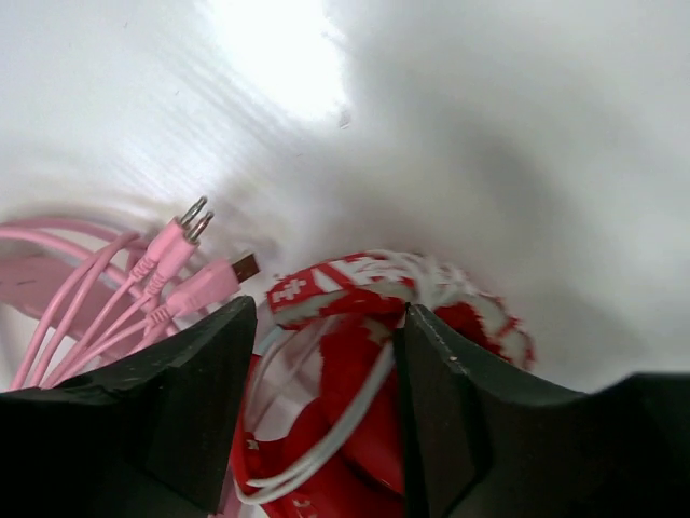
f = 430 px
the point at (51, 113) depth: 19.4 centimetres.
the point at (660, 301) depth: 21.0 centimetres.
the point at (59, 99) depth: 19.2 centimetres.
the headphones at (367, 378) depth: 16.3 centimetres.
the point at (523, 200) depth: 19.5 centimetres.
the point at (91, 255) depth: 19.9 centimetres.
